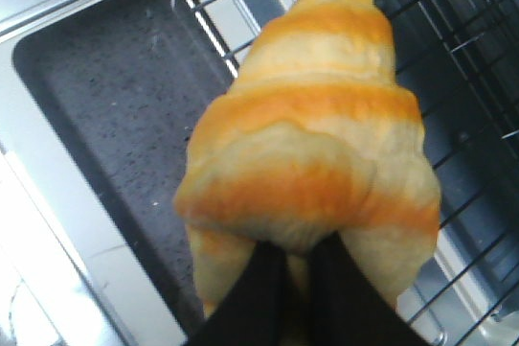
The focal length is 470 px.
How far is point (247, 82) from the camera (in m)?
0.128
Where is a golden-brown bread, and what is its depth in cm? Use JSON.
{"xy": [306, 153], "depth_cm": 10.7}
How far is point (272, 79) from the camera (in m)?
0.125
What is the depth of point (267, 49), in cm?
13.0
